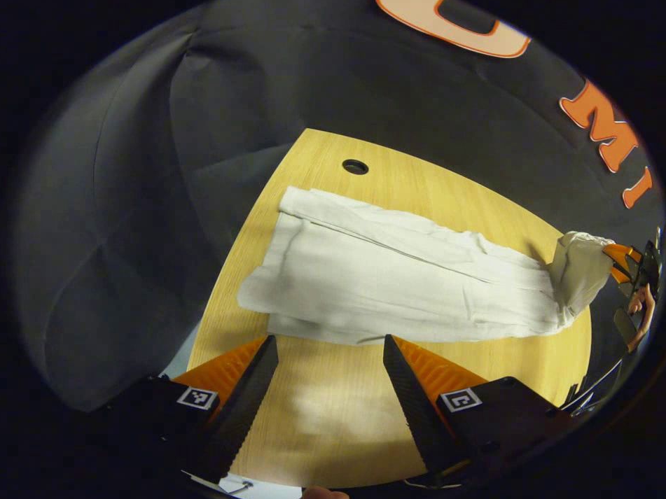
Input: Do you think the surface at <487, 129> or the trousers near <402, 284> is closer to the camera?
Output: the trousers near <402, 284>
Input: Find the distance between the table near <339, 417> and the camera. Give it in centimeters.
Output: roughly 17.9 cm
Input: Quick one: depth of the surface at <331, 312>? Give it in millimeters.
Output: roughly 244 mm
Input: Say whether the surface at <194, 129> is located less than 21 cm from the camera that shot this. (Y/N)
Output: N
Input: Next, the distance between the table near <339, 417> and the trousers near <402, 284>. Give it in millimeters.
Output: roughly 205 mm
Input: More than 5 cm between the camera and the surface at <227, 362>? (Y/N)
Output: Y
